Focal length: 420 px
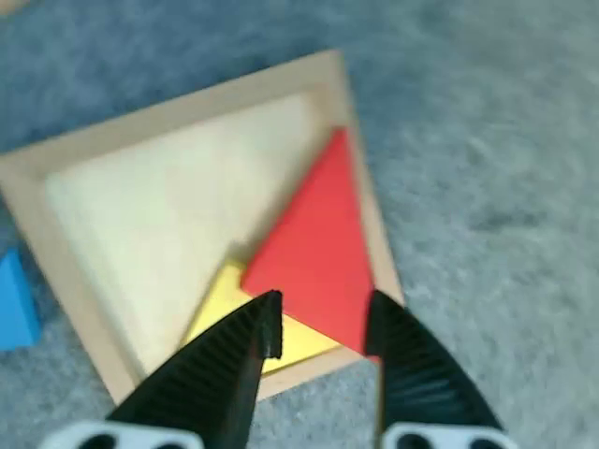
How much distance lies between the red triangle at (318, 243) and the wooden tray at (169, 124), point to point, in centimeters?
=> Approx. 6.9 cm
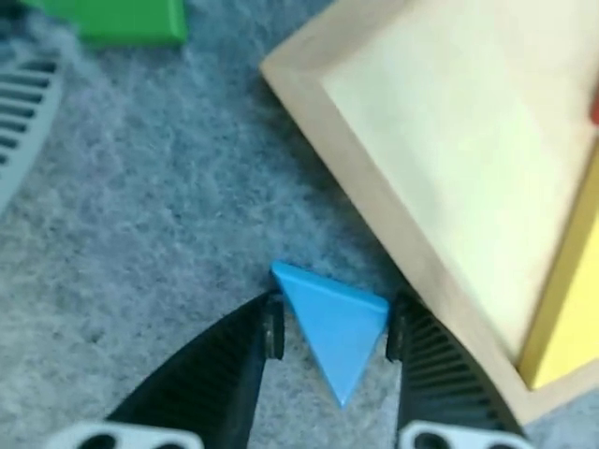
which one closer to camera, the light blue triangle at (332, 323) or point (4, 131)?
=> Point (4, 131)
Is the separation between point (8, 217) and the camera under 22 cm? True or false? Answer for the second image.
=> True
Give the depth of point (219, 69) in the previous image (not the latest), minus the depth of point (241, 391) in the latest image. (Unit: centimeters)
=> 6.6 cm
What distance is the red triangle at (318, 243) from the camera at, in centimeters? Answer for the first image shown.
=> Approx. 16.4 cm
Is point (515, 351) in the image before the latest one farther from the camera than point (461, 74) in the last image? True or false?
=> True
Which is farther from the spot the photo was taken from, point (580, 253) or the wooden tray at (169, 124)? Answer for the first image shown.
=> Point (580, 253)
